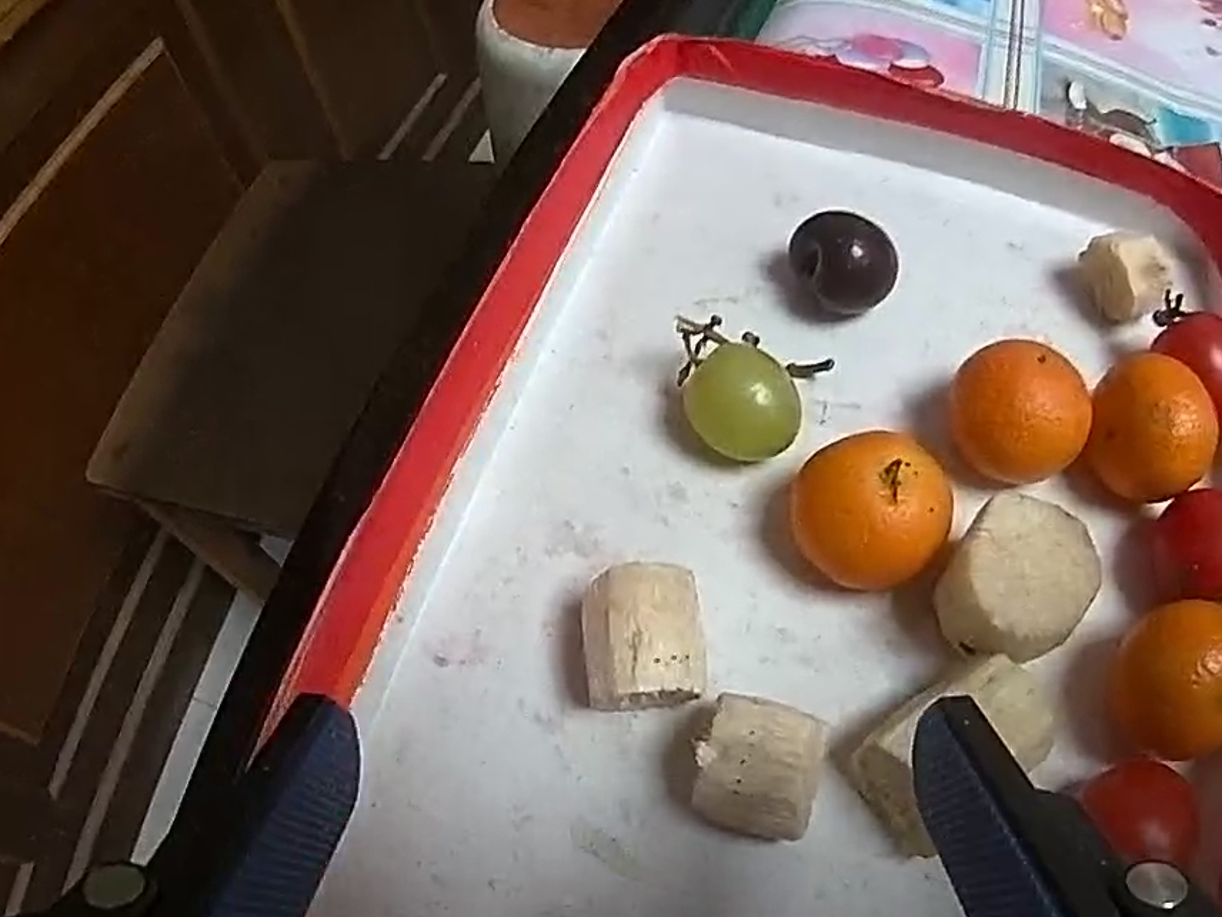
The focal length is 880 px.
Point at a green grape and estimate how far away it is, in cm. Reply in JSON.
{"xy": [741, 399], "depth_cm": 19.4}
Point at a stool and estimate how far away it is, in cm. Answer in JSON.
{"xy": [567, 4], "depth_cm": 73.3}
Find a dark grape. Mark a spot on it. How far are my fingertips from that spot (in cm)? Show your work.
Where the fingertips would meet: pixel (635, 700), depth ≈ 13.1 cm
Dark grape: pixel (842, 264), depth ≈ 21.2 cm
Forward = object depth − fingertip depth = 21.2 − 13.1 = 8.1 cm
Right of the fingertips ≈ 5.2 cm
Down from the fingertips ≈ -8.6 cm
Total distance = √(forward² + right² + down²) = √(8.1² + 5.2² + (-8.6)²) = 12.9 cm
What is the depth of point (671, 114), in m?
0.270
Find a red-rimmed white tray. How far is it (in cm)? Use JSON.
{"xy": [490, 392], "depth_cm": 20.9}
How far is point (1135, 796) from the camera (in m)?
0.141
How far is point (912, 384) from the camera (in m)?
0.217
